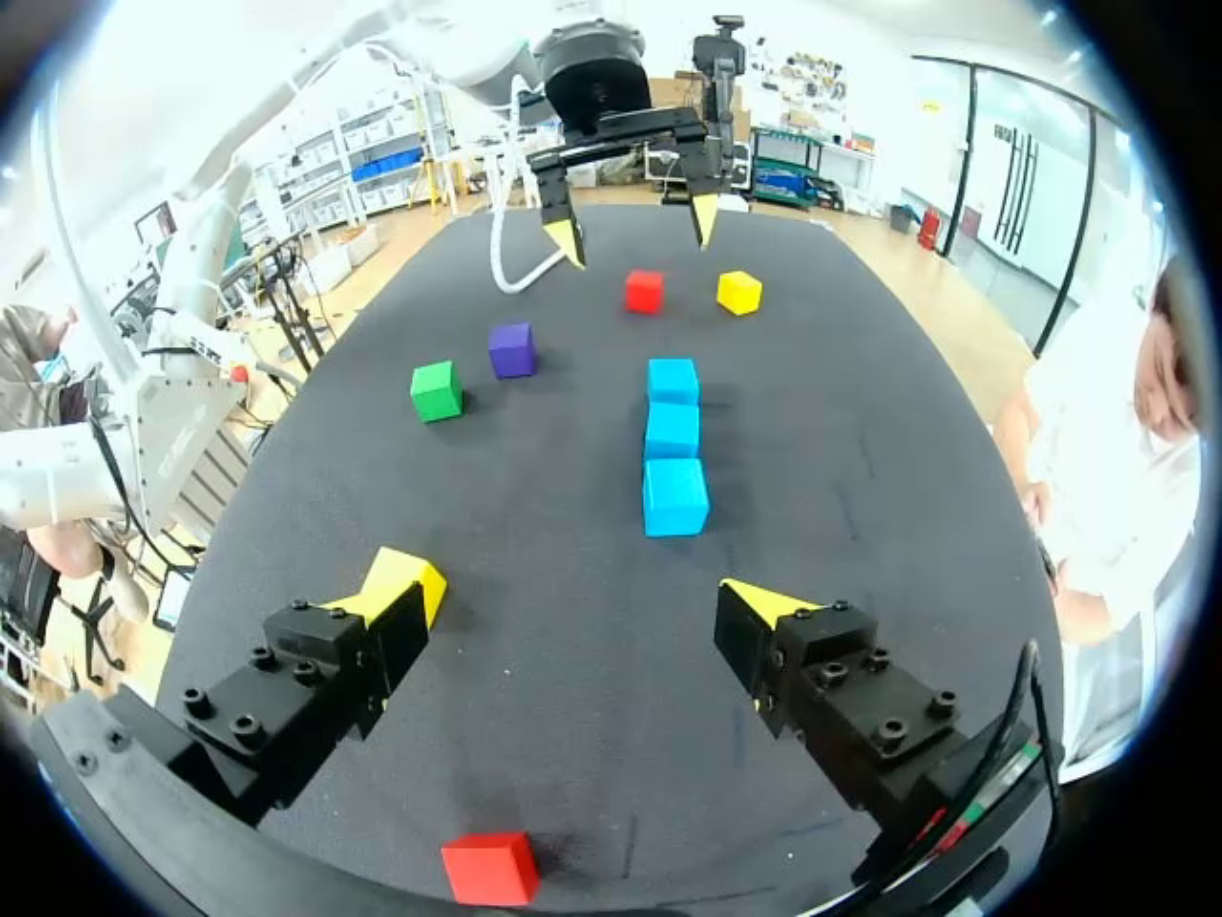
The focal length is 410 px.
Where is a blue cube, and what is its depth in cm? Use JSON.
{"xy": [673, 491], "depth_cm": 19.6}
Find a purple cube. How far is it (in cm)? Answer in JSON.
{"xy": [510, 342], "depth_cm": 28.9}
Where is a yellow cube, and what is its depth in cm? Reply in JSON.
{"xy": [739, 291], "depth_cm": 33.6}
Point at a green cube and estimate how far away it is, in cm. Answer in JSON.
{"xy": [434, 383], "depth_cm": 26.6}
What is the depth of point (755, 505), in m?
0.220
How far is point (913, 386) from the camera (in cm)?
27.9
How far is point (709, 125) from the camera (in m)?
1.782
